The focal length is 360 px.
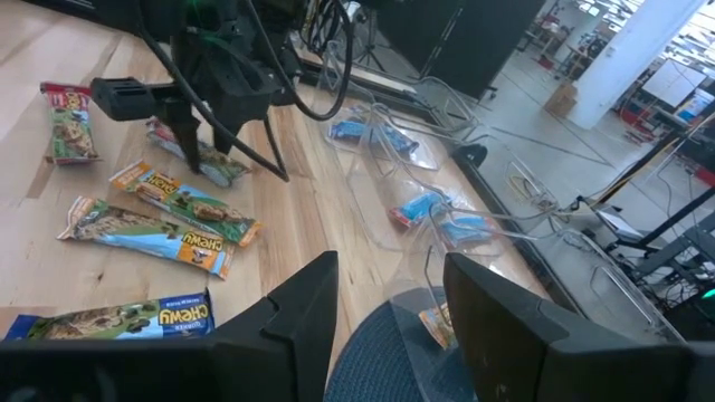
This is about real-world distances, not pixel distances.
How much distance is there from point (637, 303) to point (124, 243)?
512mm

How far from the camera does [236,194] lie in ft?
1.31

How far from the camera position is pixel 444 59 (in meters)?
4.29

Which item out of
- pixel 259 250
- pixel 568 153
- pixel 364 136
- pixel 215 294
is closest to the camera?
pixel 215 294

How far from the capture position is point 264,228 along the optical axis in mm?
379

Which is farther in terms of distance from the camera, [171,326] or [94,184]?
[94,184]

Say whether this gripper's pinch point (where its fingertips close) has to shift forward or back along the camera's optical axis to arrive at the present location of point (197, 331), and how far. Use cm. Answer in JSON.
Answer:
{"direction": "forward", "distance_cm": 15.0}

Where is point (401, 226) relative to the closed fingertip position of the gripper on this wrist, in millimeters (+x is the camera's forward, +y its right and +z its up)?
(375, 47, -10)

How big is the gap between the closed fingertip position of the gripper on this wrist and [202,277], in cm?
24.9

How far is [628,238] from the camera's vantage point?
2945 millimetres

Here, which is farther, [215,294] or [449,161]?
[449,161]

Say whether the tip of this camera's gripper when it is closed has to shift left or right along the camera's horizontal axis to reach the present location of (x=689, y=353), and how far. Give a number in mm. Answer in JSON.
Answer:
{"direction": "right", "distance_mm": 22}

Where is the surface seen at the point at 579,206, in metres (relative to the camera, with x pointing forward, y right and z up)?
(3.300, 2.024, -0.014)

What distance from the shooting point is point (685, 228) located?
108.12 inches

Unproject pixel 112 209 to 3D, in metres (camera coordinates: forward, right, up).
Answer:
(0.301, -0.206, -0.004)

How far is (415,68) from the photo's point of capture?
13.888 feet

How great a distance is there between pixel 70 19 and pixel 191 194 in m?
0.40

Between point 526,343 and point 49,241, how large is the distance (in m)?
0.34

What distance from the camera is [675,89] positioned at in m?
3.95

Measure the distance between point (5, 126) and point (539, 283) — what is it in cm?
64.6

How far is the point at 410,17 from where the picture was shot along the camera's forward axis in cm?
425.0

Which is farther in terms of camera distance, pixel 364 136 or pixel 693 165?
pixel 693 165

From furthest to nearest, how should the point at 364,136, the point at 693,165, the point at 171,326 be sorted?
the point at 693,165 → the point at 364,136 → the point at 171,326

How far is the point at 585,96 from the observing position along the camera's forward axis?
446.4cm

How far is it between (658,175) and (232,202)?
12.361 ft

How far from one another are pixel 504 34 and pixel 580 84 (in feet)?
4.41

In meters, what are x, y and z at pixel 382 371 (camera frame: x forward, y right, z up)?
(0.310, 0.021, -0.143)
